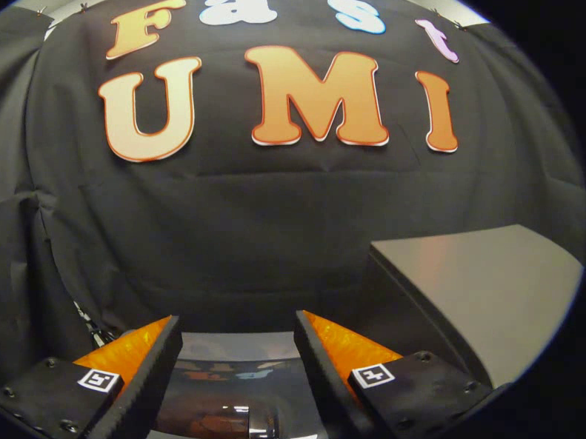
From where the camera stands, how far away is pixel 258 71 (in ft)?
1.79

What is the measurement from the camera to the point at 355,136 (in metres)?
0.65

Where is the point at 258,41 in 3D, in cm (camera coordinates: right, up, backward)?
(-5.8, 59.6, -51.7)

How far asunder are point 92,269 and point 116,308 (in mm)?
230

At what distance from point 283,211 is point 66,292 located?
86.4 centimetres

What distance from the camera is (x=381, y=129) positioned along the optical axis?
648 mm

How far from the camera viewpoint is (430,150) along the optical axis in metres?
0.70

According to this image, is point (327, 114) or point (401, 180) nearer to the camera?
point (327, 114)

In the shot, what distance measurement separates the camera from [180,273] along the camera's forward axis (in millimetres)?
731

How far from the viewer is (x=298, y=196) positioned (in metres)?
0.69

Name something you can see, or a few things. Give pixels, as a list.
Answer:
- washing machine [232, 420]

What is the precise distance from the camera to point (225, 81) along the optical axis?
1.784ft

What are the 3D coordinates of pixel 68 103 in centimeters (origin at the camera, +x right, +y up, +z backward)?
(-73.3, 48.7, -46.4)

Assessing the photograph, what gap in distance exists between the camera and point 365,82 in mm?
593

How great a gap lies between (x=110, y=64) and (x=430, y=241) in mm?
998

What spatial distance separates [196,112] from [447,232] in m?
0.97

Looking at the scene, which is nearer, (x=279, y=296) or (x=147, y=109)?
(x=147, y=109)
